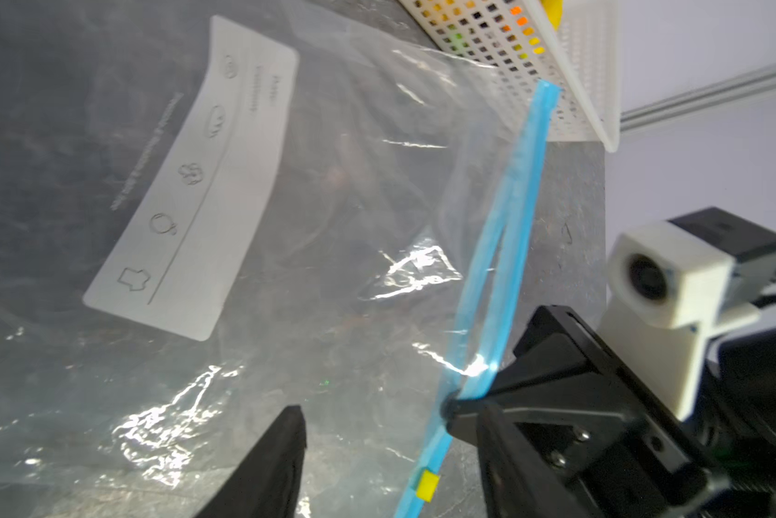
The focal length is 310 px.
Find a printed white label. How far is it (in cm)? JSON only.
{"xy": [165, 278], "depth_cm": 15.7}
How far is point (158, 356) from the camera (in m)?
0.15
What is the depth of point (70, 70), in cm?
13.8
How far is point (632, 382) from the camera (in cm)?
15.9
